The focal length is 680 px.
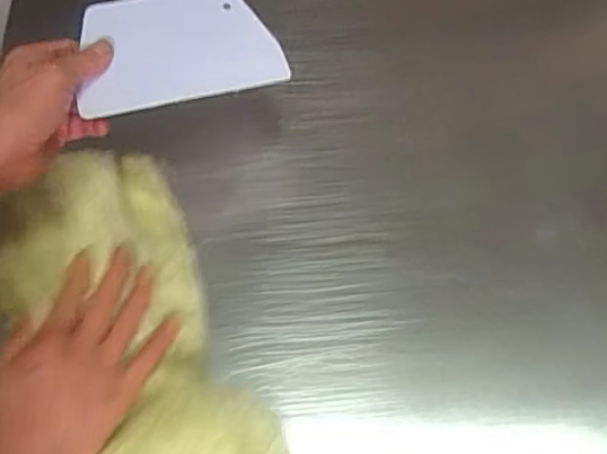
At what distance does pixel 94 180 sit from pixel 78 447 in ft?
0.64

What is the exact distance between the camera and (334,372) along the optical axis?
19.91 inches

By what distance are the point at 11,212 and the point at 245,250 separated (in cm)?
18.6

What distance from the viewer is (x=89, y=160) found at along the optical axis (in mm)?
537

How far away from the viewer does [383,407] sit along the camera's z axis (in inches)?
19.57

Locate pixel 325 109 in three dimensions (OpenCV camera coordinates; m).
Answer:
(0.020, -0.105, 0.592)

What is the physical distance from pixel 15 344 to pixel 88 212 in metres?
0.11

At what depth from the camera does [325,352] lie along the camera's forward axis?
512 millimetres

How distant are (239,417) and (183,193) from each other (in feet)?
0.62

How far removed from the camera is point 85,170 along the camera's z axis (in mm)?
534

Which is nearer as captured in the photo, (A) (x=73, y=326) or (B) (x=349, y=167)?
(A) (x=73, y=326)

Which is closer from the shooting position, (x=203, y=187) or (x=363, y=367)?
(x=363, y=367)

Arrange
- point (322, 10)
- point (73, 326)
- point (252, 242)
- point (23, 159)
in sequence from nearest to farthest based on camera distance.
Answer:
1. point (23, 159)
2. point (73, 326)
3. point (252, 242)
4. point (322, 10)

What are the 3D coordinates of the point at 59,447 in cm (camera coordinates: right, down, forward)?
(-14.8, 13.2, 43.5)

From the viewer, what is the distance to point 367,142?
0.57 m

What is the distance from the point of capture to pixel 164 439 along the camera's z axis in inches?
17.72

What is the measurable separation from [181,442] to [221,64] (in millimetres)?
259

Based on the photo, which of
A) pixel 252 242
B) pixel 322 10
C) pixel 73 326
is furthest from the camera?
pixel 322 10

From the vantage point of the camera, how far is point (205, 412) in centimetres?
45.7

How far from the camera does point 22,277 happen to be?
0.50 metres

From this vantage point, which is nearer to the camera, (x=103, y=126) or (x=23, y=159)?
(x=23, y=159)

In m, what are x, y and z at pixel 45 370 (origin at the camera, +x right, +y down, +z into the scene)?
(-0.166, 0.090, 0.457)

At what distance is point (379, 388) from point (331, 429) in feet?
0.15
